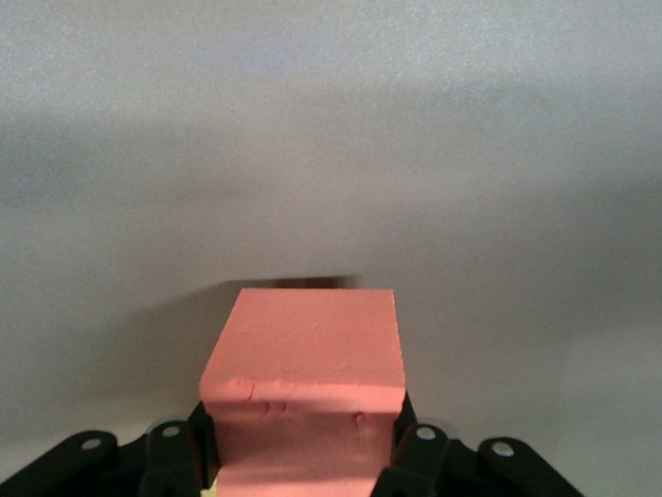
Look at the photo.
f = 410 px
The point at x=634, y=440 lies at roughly 10.3 inches from the camera.
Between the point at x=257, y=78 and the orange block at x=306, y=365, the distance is 4.2 inches.
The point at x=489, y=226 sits 7.6 inches from the camera.
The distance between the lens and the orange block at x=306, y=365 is 5.0 inches.
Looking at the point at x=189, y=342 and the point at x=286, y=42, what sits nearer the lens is the point at x=286, y=42.
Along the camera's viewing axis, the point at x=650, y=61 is 7.0 inches out.
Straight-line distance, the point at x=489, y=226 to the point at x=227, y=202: 4.8 inches.
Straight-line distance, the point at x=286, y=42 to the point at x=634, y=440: 12.4 inches.
